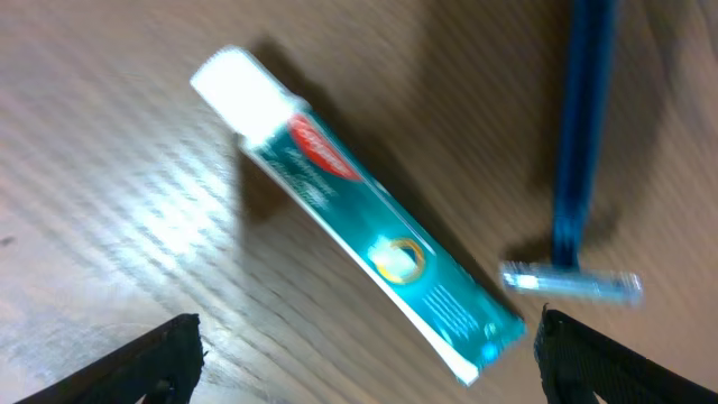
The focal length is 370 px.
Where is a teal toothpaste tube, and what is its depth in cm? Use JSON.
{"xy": [359, 213], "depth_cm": 11.3}
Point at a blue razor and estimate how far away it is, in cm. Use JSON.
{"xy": [578, 168], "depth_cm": 12.7}
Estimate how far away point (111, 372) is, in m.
0.06
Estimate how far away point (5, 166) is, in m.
0.11
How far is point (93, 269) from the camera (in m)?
0.12
